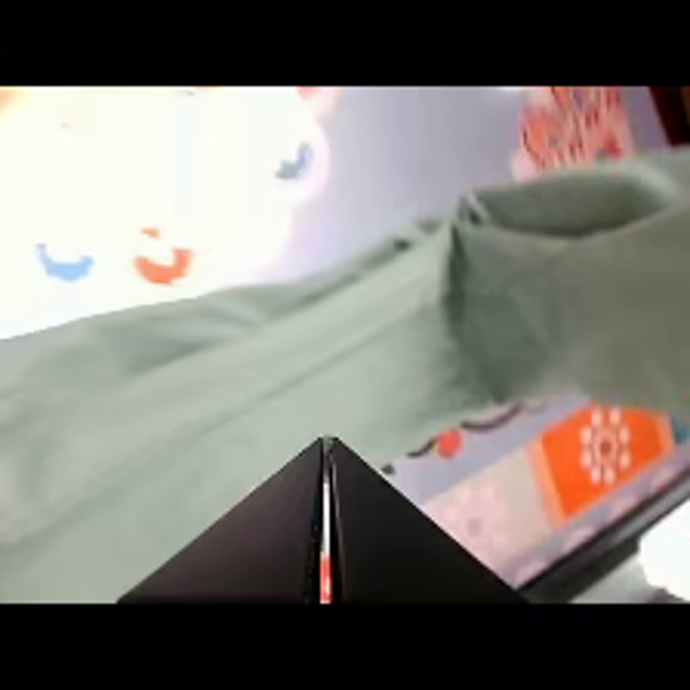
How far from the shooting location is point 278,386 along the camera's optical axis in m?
0.481

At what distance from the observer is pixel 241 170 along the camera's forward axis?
1.513 feet

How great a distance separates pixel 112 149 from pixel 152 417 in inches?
6.20

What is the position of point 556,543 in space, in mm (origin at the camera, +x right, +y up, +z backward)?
(189, -151, -597)

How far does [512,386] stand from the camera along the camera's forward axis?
54.1cm

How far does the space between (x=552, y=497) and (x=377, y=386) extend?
0.626 feet

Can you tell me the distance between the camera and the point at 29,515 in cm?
41.5

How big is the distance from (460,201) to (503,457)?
0.647 ft

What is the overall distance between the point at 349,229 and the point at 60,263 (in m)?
0.189

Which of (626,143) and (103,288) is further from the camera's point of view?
(626,143)

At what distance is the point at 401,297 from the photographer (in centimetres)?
51.8

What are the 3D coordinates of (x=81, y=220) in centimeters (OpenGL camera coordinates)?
(-13.6, 7.8, -42.0)

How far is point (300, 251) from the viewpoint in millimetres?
483

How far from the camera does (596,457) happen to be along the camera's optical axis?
61.3 centimetres

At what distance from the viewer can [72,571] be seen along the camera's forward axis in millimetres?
428

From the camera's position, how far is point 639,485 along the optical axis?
0.636 metres

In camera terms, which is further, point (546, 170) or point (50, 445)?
point (546, 170)

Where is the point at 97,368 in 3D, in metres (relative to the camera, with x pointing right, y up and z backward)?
(-0.130, -0.006, -0.427)

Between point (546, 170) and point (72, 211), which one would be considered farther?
point (546, 170)

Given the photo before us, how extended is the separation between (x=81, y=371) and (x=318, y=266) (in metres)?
0.165

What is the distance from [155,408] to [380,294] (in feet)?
0.561
